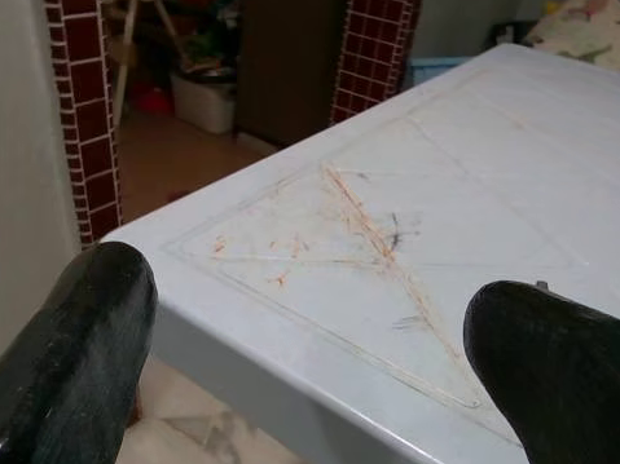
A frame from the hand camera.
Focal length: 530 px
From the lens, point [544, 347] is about 81 millimeters away.
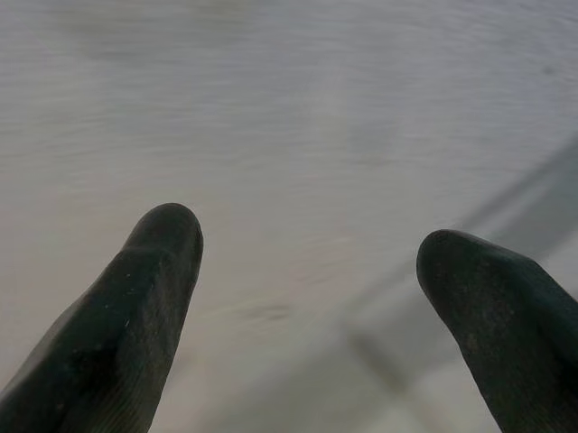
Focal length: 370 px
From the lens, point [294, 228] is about 163 millimeters away.
